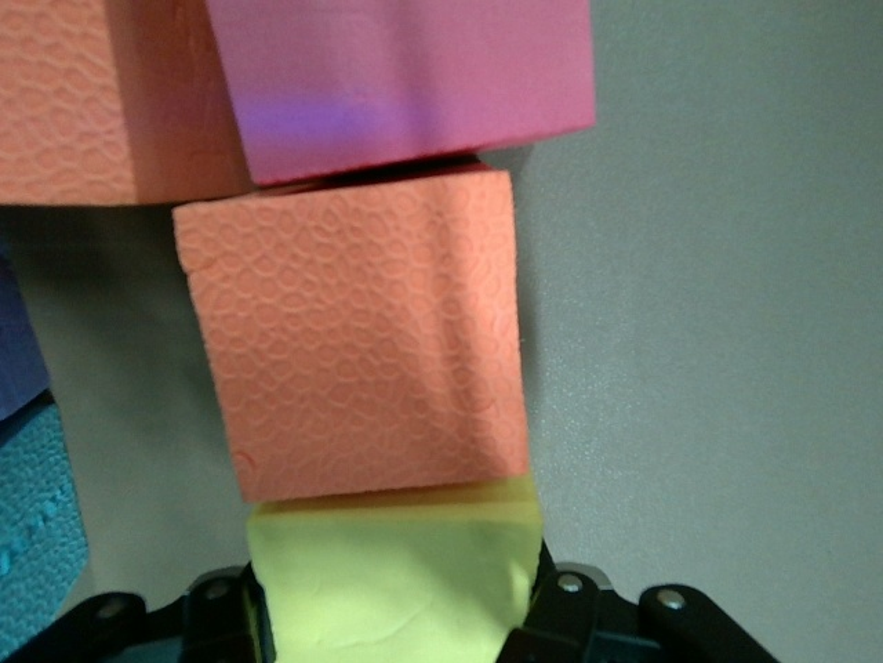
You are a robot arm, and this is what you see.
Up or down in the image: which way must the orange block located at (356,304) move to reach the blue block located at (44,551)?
down
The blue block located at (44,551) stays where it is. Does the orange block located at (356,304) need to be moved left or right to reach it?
left
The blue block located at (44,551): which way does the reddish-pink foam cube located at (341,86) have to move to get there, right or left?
left
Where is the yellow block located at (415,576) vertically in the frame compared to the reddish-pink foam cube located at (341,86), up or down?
down
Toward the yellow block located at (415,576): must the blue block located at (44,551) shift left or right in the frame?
right
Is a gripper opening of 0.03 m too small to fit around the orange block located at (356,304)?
yes
